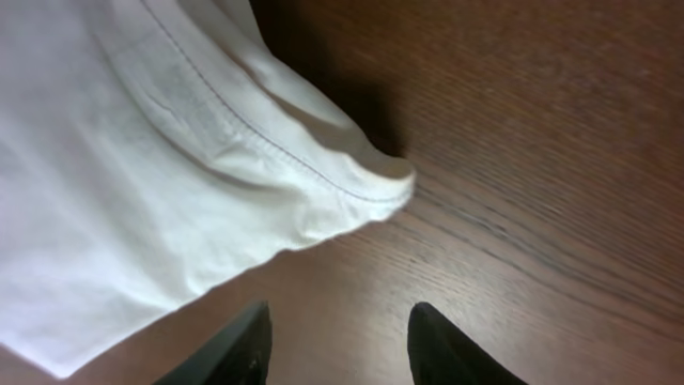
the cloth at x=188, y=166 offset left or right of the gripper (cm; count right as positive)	-7.2
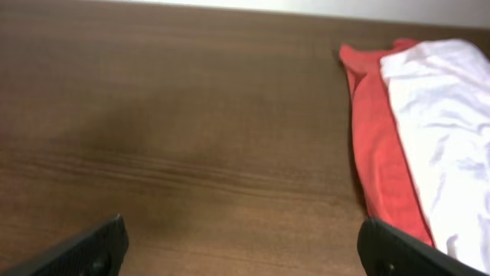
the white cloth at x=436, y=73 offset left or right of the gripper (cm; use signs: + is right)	30.2
